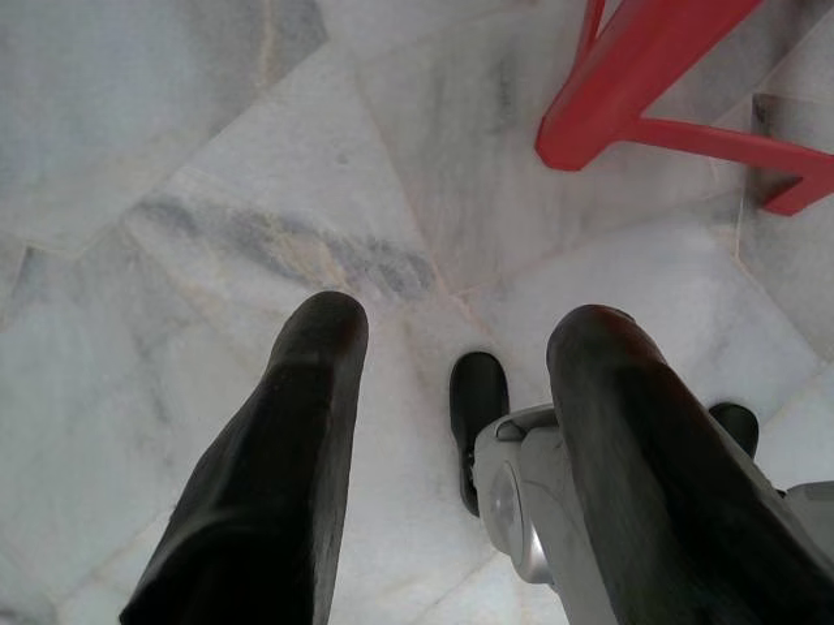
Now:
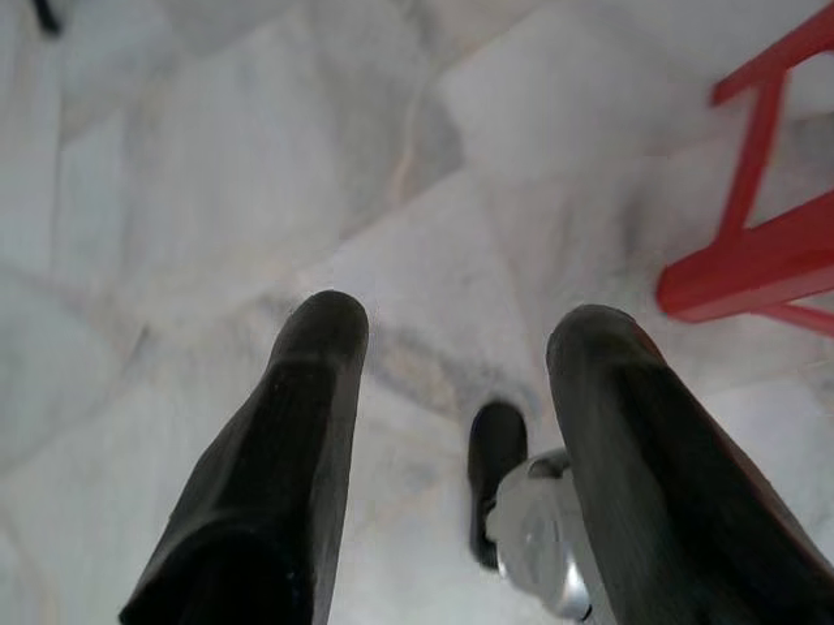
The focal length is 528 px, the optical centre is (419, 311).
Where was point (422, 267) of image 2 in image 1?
[297, 150]
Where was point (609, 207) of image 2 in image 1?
[481, 64]
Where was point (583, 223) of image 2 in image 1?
[455, 84]
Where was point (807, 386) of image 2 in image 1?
[696, 220]
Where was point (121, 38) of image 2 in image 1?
out of view
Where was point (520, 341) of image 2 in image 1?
[403, 211]
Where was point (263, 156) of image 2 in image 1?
[123, 58]
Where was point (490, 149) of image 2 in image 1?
[353, 19]
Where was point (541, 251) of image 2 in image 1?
[415, 118]
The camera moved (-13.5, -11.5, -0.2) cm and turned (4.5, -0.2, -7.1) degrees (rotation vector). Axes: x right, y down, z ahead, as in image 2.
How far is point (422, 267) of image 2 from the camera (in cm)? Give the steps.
Same point in image 1: (297, 150)
Lens distortion: small
Without the rotation = (297, 150) rotated by (-4.5, 0.2, 7.1) degrees = (319, 181)
Disparity in x = 319 - 422 = -103 px
Pixels from centre = 319 - 419 = -100 px
Depth = (focal length * move right - pixels from centre * move ahead) / disparity = (528 * (-13.5) - (-100) * (-0.2)) / (-103) = (-7128 - 20) / (-103) = -7148 / (-103) = 69.4 cm
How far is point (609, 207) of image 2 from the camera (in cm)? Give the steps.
Same point in image 1: (481, 64)
Lens distortion: small
Without the rotation = (481, 64) rotated by (-4.5, 0.2, 7.1) degrees = (507, 122)
Disparity in x = 507 - 609 = -102 px
Pixels from centre = 507 - 419 = 88 px
Depth = (focal length * move right - pixels from centre * move ahead) / disparity = (528 * (-13.5) - 88 * (-0.2)) / (-102) = (-7128 - (-17.6)) / (-102) = -7110.4 / (-102) = 69.7 cm
